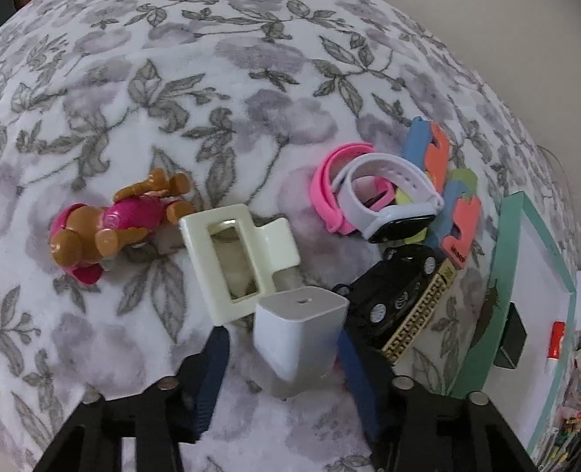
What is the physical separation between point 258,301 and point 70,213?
101 mm

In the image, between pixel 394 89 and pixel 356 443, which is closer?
pixel 356 443

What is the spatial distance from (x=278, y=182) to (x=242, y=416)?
0.137 meters

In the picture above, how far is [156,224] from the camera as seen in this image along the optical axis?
11.4 centimetres

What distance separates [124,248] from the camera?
12.7 centimetres

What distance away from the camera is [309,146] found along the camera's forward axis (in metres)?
0.169

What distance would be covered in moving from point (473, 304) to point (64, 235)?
0.274 meters

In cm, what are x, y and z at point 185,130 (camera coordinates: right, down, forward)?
(-6.5, -6.8, 15.1)

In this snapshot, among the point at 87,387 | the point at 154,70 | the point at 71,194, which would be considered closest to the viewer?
the point at 87,387

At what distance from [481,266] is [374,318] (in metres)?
0.147

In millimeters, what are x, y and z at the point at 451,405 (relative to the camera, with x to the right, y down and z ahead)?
(53, 53, 62)

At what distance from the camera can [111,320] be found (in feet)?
0.382

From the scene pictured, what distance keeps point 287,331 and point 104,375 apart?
0.363ft

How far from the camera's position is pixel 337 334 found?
0.113 meters

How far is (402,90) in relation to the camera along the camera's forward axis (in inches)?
8.30

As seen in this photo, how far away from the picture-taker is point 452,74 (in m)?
0.253

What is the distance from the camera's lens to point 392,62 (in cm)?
22.0

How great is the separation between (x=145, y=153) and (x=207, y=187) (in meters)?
0.048

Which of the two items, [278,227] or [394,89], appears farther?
[394,89]

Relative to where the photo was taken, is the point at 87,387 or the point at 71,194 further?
the point at 71,194

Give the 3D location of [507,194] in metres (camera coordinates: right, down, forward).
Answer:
(0.242, -0.054, 0.223)

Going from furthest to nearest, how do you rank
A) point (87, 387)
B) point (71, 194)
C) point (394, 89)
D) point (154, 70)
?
point (394, 89) > point (154, 70) > point (71, 194) > point (87, 387)

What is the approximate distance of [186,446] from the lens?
0.356 feet
